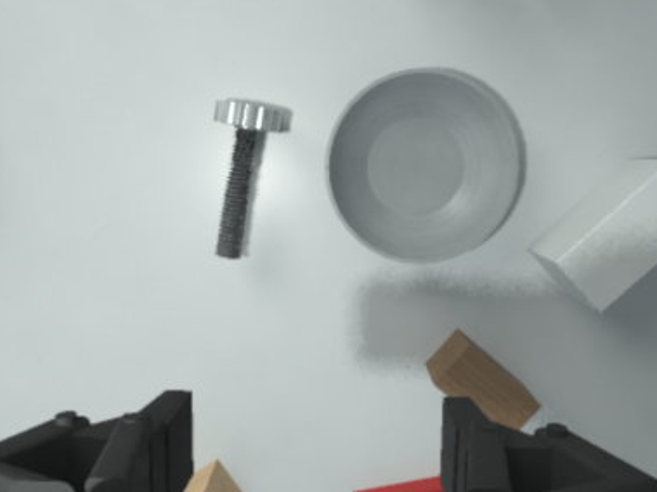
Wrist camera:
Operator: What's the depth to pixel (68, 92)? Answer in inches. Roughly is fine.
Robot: 17 inches.
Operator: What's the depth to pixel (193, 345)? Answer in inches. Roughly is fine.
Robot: 18 inches.
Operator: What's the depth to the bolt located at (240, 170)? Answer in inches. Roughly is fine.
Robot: 16 inches.
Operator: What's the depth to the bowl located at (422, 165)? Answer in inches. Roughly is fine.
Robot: 17 inches.
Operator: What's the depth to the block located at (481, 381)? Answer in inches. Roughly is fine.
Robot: 17 inches.
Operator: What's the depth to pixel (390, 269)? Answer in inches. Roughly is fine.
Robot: 18 inches.
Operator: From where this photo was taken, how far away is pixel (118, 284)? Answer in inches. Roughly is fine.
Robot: 18 inches.
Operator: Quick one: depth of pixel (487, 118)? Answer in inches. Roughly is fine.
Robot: 16 inches.
